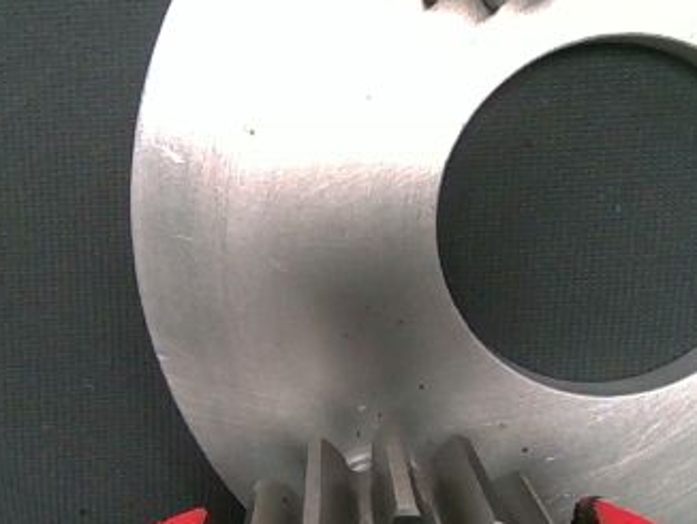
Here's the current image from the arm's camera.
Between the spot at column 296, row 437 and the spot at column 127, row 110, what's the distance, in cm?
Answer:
5.3 centimeters
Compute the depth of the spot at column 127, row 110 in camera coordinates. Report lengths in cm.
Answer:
12.0 centimeters
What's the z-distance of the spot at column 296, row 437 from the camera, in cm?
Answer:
12.0 centimeters
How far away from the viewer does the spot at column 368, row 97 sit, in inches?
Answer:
4.5 inches
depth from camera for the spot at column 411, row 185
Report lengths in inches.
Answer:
4.6 inches
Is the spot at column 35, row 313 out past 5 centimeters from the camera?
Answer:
yes
